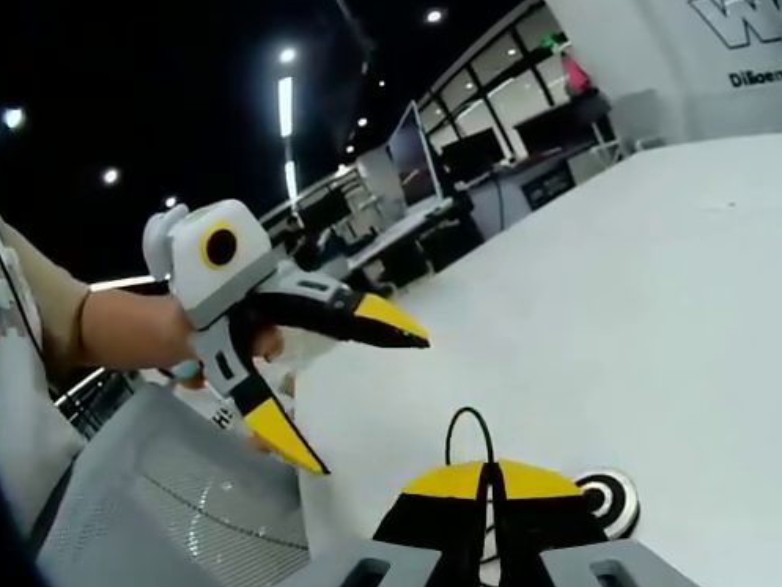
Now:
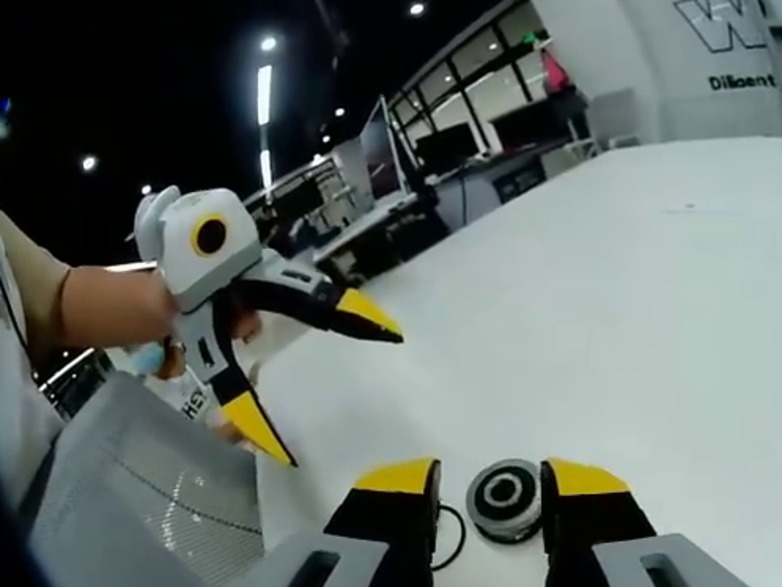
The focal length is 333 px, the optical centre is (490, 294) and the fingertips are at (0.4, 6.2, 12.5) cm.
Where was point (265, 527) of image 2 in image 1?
[310, 537]
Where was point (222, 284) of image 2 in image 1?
[237, 298]
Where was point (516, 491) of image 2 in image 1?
[607, 499]
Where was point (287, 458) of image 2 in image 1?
[318, 466]
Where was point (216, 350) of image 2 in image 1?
[235, 362]
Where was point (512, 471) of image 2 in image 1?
[598, 479]
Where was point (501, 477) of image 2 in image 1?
[588, 486]
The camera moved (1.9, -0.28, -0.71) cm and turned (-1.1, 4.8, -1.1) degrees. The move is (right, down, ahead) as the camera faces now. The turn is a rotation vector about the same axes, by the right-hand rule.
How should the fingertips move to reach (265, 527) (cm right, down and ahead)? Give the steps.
In image 1: (310, 537)
Lens distortion: too large to triangulate
Depth by eye ~ 16.7 cm
Right of the camera ~ -17.8 cm
Down from the camera ~ 18.5 cm
From the fingertips = (right, down, depth) - fingertips = (-17.8, 18.5, 16.7) - (0.4, 6.2, 12.5) = (-18.2, 12.3, 4.2) cm
Would the fingertips close on that exact spot? no
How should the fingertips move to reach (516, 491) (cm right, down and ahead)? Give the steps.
In image 1: (607, 499)
Lens distortion: too large to triangulate
Depth by eye ~ 13.5 cm
Right of the camera ~ 1.2 cm
Down from the camera ~ 9.2 cm
From the fingertips = (right, down, depth) - fingertips = (1.2, 9.2, 13.5) - (0.4, 6.2, 12.5) = (0.8, 3.0, 1.0) cm
Would the fingertips close on that exact spot? no
